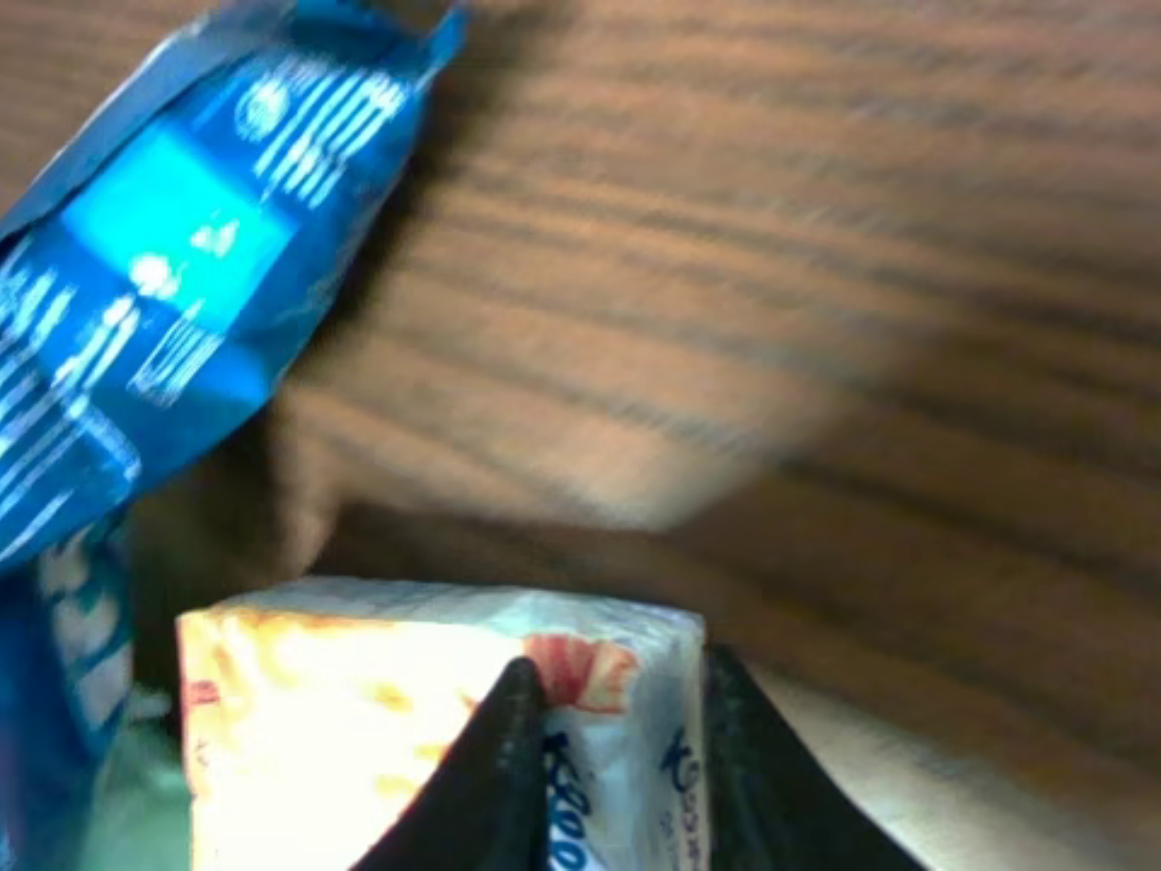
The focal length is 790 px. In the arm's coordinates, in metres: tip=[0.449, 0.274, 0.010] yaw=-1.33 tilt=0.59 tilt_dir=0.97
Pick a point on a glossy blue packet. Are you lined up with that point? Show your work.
Glossy blue packet: pixel (105, 342)
Spot straight below the gripper: (598, 720)
Gap right in the image ≈ -0.056 m
Gap up in the image ≈ 0.046 m
Image right, in the arm's axes = (cos(yaw), sin(yaw)) = (cos(-1.33), sin(-1.33)) = (0.238, -0.971)
Image up, in the arm's axes = (-sin(yaw), cos(yaw)) = (0.971, 0.238)
Move = gap right · image right + gap up · image up = -0.056 · (0.238, -0.971) + 0.046 · (0.971, 0.238) = (0.031, 0.065) m
Target = tip + move = (0.449, 0.274) + (0.031, 0.065) = (0.480, 0.339) m
Distance to move = √(0.031² + 0.065²) = 0.072 m
Lined up (within 0.02 m)? 0.072 ≥ 0.02, so no
